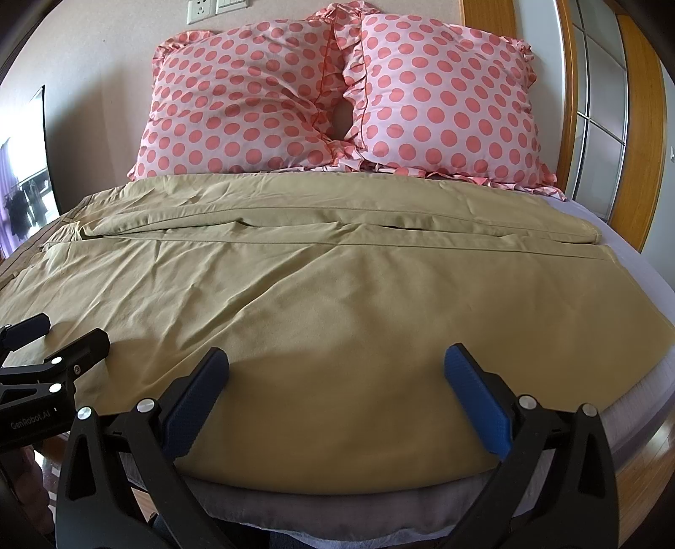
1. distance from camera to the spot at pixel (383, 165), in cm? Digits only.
40.7
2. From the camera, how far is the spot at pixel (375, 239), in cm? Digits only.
20.6
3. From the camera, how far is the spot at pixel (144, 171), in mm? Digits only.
385
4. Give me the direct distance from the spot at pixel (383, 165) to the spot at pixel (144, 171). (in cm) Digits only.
46.8
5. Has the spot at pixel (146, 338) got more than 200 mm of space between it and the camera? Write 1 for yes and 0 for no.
0
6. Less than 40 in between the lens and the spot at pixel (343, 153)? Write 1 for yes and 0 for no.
1
